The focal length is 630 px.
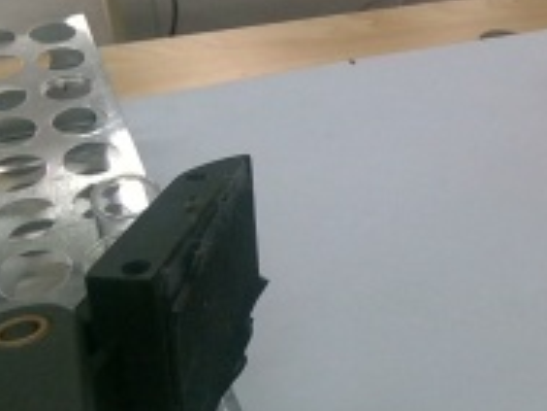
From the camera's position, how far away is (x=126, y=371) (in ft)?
0.25

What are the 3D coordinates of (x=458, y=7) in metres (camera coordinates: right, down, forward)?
(0.161, -0.173, 0.528)

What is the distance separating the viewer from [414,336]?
0.26 metres

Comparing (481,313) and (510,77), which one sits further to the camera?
(510,77)

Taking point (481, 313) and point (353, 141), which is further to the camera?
point (353, 141)

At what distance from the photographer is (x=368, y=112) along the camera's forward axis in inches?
14.78

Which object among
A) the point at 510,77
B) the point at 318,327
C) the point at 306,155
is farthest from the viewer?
the point at 510,77

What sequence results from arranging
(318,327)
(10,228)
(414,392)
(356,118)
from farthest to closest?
(356,118), (318,327), (414,392), (10,228)

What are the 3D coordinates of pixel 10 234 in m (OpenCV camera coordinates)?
(-0.076, 0.008, 0.204)

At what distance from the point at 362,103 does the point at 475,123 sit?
0.230ft

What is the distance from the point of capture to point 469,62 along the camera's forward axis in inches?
16.50

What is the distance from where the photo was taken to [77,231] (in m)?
0.20

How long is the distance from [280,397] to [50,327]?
180 millimetres

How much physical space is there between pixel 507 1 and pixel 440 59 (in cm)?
17.5

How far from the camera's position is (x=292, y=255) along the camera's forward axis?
0.29 m

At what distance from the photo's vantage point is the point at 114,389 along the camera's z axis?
0.08m

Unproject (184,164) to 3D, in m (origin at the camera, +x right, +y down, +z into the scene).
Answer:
(-0.044, -0.021, 0.342)

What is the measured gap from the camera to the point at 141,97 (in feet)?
1.27

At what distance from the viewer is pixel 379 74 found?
1.332ft

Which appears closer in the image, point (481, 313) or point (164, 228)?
point (164, 228)

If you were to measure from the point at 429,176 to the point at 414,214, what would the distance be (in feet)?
0.10

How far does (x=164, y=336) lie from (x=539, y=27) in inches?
20.38

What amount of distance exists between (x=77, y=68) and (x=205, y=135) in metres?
0.10
